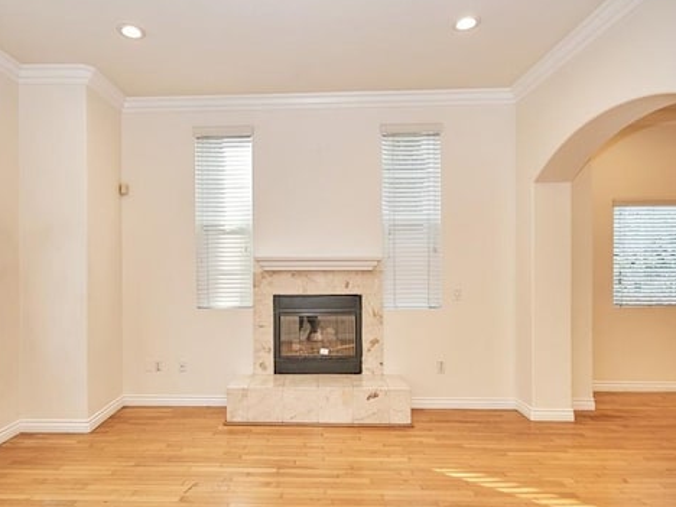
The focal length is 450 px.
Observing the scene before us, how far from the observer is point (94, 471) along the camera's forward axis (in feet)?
9.01

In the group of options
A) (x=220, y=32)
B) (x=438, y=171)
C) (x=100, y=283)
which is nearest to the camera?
(x=220, y=32)

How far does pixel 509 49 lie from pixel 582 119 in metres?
0.75

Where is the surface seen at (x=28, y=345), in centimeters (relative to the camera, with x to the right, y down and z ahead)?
(-245, 73, 332)

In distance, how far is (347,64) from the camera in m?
3.58

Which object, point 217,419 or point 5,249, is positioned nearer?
point 5,249

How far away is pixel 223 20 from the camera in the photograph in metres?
2.85

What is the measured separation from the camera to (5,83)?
3216mm

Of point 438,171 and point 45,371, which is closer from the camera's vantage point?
point 45,371

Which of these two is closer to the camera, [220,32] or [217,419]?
[220,32]

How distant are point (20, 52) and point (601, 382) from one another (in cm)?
604

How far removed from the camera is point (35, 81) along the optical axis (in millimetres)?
3378

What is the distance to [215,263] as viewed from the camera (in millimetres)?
4215

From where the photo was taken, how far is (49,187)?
133 inches

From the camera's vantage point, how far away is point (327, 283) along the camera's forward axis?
13.9 feet

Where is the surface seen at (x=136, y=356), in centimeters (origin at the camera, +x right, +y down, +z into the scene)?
(-192, 97, 409)

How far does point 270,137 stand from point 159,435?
2.76m

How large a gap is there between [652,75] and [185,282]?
3679 millimetres

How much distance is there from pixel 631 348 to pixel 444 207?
2584 mm

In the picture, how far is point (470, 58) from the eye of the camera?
142 inches

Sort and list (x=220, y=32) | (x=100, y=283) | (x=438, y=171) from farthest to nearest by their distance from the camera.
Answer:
(x=438, y=171), (x=100, y=283), (x=220, y=32)

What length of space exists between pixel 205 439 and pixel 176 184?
231cm

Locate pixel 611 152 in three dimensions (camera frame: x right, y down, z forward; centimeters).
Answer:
(281, -104, 500)
